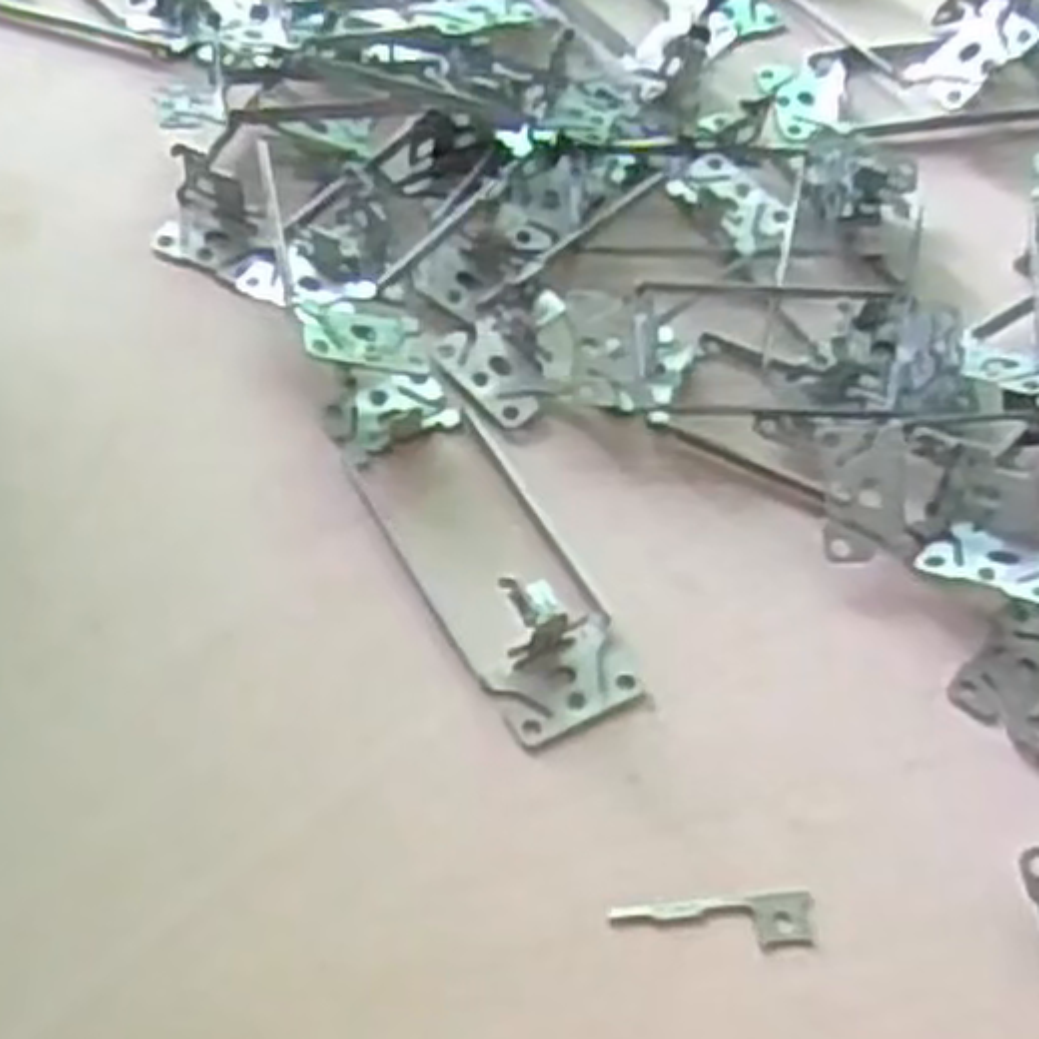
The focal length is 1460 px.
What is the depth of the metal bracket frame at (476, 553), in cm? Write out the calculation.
Opposite edges: (409, 439), (593, 723)
Real size ≈ 8.1 cm
Size in pixels = √((593 - 409)² + (723 - 439)²) = 338 px
Depth = focal length · real size / size in pixels = 1460 · 8.1 / 338 = 35.0 cm
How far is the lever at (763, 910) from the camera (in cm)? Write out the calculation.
Opposite edges: (608, 922), (812, 903)
Real size ≈ 4.3 cm
Size in pixels = √((812 - 608)² + (922 - 903)²) = 205 px
Depth = focal length · real size / size in pixels = 1460 · 4.3 / 205 = 30.6 cm
